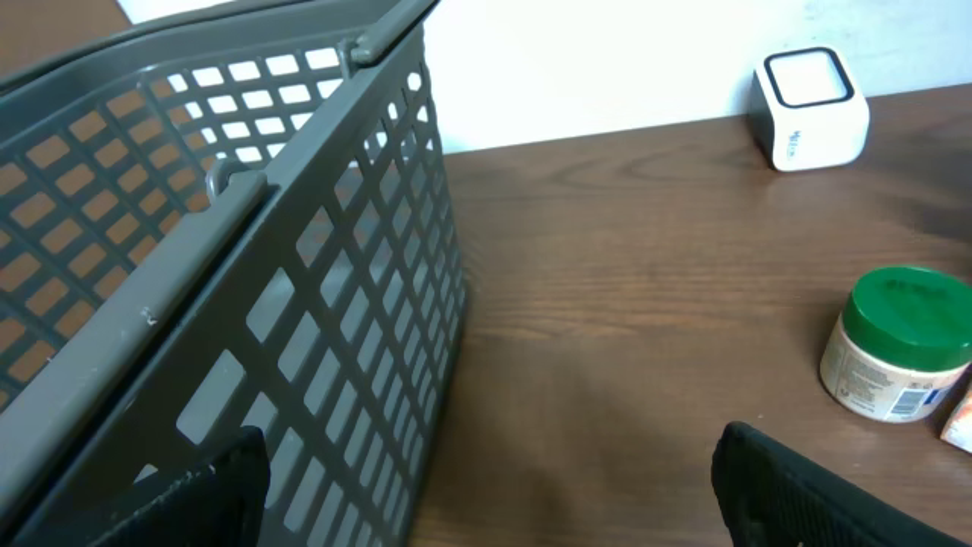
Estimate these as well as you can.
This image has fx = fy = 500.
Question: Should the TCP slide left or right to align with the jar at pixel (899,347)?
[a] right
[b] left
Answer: [a] right

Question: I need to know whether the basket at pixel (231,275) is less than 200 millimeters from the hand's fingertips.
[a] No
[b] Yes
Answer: [b] Yes

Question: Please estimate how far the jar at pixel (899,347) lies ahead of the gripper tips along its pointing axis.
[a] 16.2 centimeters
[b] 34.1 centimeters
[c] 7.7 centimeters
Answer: [a] 16.2 centimeters

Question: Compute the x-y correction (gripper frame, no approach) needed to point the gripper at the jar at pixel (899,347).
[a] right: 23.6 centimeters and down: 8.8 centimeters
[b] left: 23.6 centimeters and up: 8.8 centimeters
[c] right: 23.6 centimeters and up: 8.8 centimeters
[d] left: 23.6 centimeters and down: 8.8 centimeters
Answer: [a] right: 23.6 centimeters and down: 8.8 centimeters

